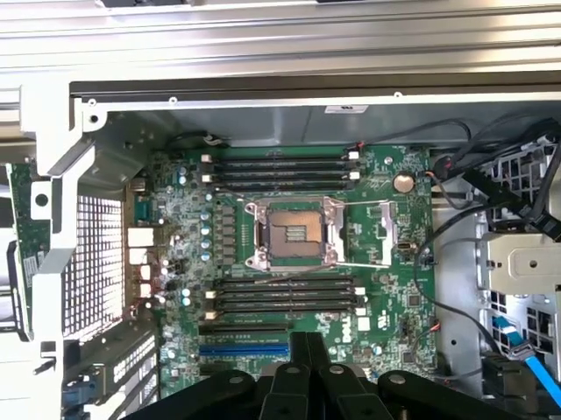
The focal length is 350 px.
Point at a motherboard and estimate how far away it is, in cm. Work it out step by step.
Position in the image: (273, 242)
Opposite edges: (136, 275), (413, 254)
Apparent size = √((413 − 136)² + (275 − 254)²) = 278 px
Actual size ≈ 28.2 cm
Distance = focal length × actual size / apparent size = 350 × 28.2 / 278 = 35.5 cm
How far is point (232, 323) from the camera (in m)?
0.354
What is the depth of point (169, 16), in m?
0.384
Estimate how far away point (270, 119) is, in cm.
26.9
